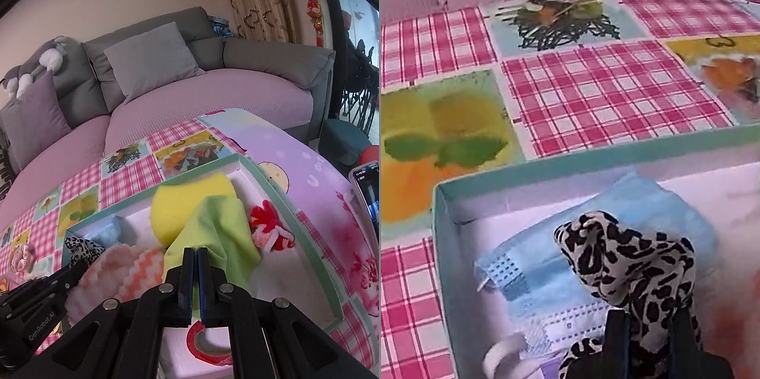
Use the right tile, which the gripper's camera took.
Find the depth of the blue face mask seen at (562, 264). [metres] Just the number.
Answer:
0.151
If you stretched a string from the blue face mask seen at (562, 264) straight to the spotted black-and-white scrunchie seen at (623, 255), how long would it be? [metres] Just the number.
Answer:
0.033
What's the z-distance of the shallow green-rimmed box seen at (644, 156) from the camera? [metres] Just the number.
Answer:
0.195
